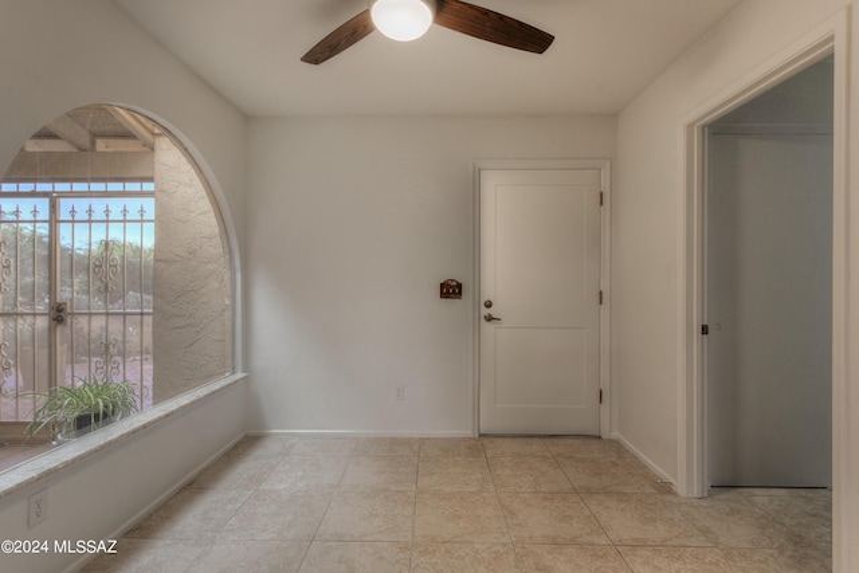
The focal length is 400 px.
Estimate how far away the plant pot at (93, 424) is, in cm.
183.8
